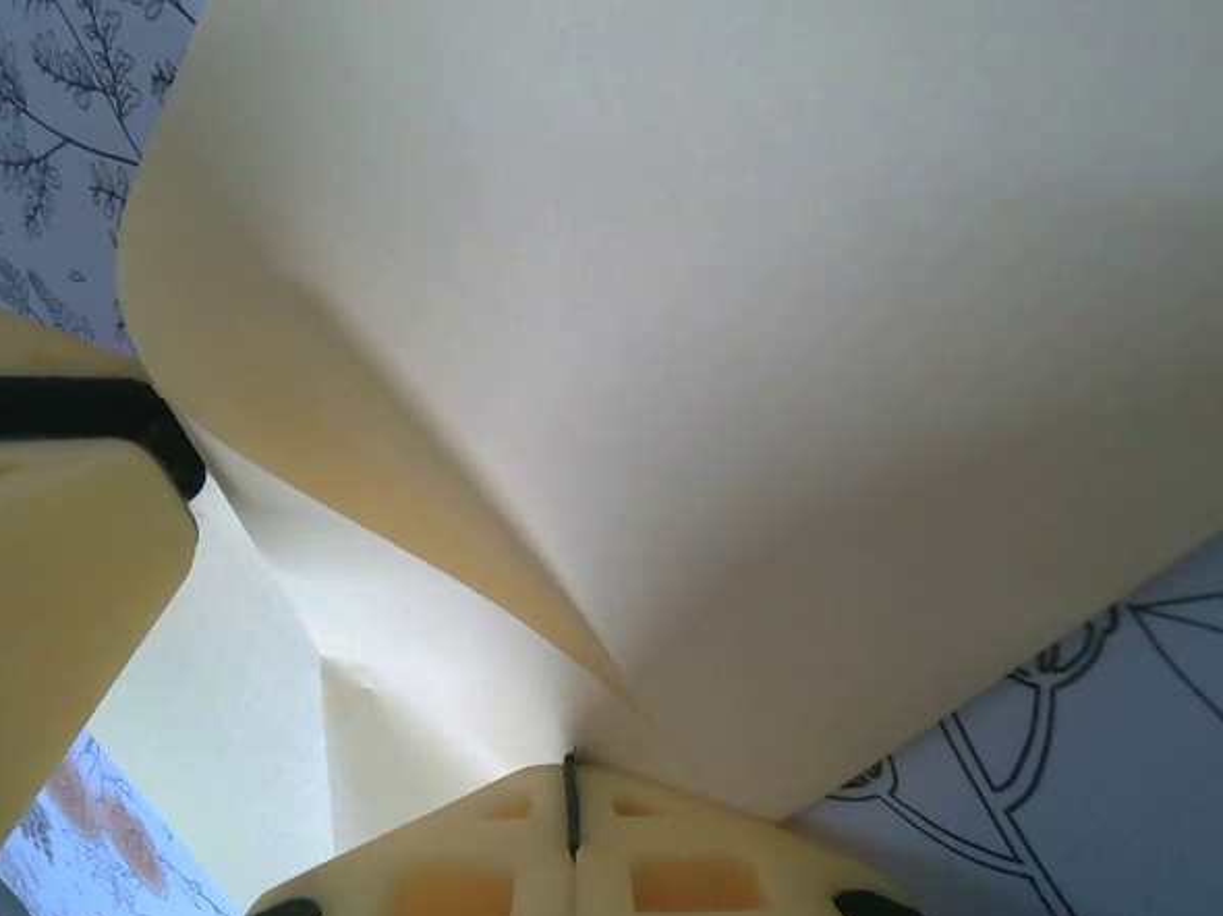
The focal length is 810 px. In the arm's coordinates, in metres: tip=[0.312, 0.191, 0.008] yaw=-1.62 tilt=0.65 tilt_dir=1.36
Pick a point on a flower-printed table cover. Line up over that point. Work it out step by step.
Flower-printed table cover: pixel (1049, 823)
Where the gripper would land: (579, 801)
Offset right in the image ≈ 0.045 m
Offset up in the image ≈ 0.020 m (measured parallel to the ground, though from here the point appears below the landing spot)
Image right, in the arm's axes = (cos(yaw), sin(yaw)) = (cos(-1.62), sin(-1.62)) = (-0.049, -0.999)
Image up, in the arm's axes = (-sin(yaw), cos(yaw)) = (0.999, -0.049)
Move = offset right × image right + offset up × image up = 0.045 × (-0.049, -0.999) + 0.020 × (0.999, -0.049) = (0.018, -0.046) m
Target = tip + move = (0.312, 0.191) + (0.018, -0.046) = (0.330, 0.145) m
Length of the move = √(0.018² + (-0.046)²) = 0.049 m
Lined up before moving (within 0.02 m)? 0.049 ≥ 0.02, so no
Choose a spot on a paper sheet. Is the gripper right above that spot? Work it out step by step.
Paper sheet: pixel (788, 326)
Where the gripper would land: (579, 801)
Offset right in the image ≈ 0.021 m
Offset up in the image ≈ 0.056 m
Image right, in the arm's axes = (cos(yaw), sin(yaw)) = (cos(-1.62), sin(-1.62)) = (-0.049, -0.999)
Image up, in the arm's axes = (-sin(yaw), cos(yaw)) = (0.999, -0.049)
Move = offset right × image right + offset up × image up = 0.021 × (-0.049, -0.999) + 0.056 × (0.999, -0.049) = (0.055, -0.024) m
Target = tip + move = (0.312, 0.191) + (0.055, -0.024) = (0.367, 0.167) m
Length of the move = √(0.055² + (-0.024)²) = 0.060 m
Lined up (within 0.02 m)? 0.060 ≥ 0.02, so no
